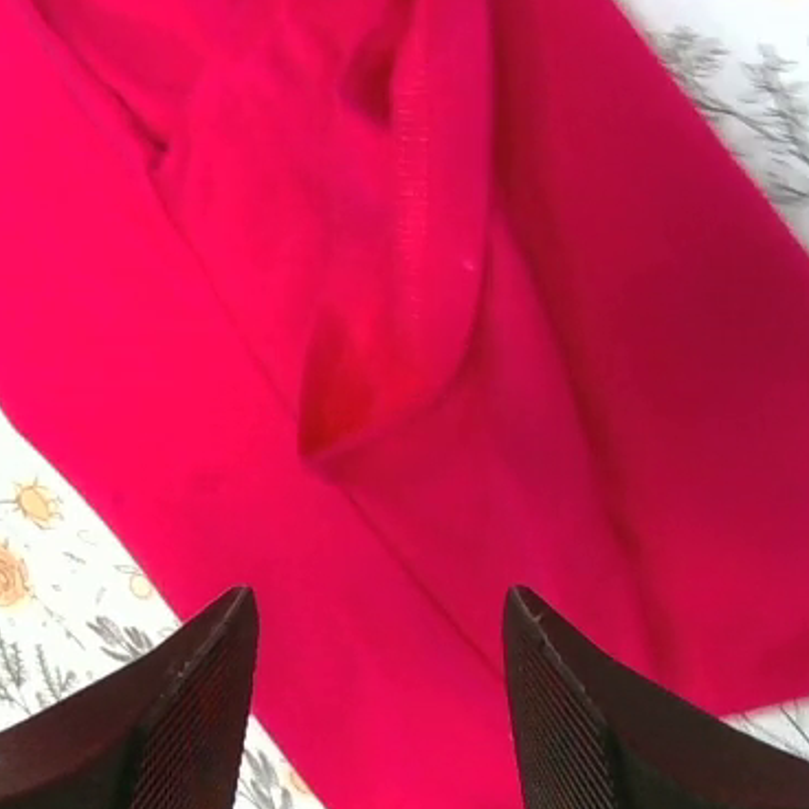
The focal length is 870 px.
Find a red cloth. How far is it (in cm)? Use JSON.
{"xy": [363, 271], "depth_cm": 22.8}
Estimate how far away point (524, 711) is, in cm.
12.5
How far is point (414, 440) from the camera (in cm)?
22.5
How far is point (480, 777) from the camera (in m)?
0.271
